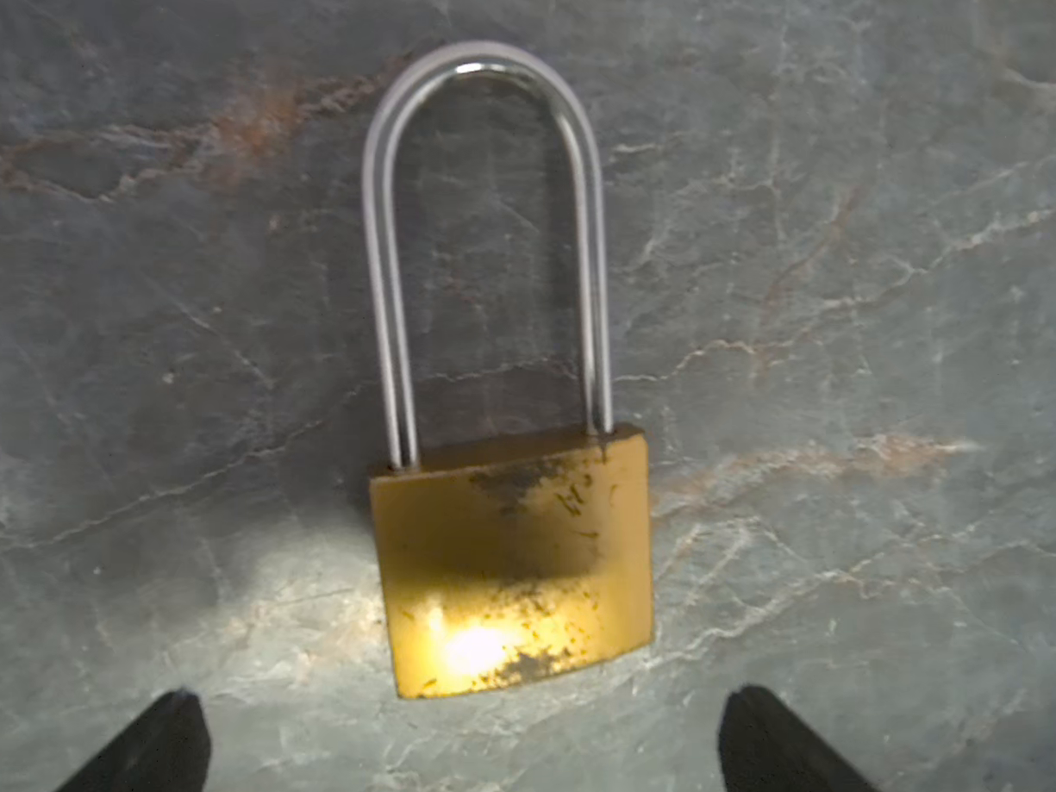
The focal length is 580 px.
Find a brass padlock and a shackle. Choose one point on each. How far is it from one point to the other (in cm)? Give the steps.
Brass padlock: pixel (509, 525), depth ≈ 11.3 cm
Shackle: pixel (469, 58), depth ≈ 10.7 cm
Offset in the image plane ≈ 8.2 cm
Depth offset = 11.3 − 10.7 = 0.6 cm
Total distance = √(offset in the image plane² + depth offset²) = √(8.2² + 0.6²) = 8.2 cm
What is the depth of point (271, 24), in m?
0.103
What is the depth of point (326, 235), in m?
0.111
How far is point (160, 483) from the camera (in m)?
0.115
